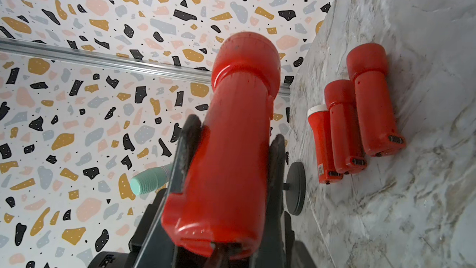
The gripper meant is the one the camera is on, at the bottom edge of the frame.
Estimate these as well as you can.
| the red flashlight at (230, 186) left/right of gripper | Left |
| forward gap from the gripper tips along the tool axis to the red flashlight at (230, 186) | 1 centimeter |
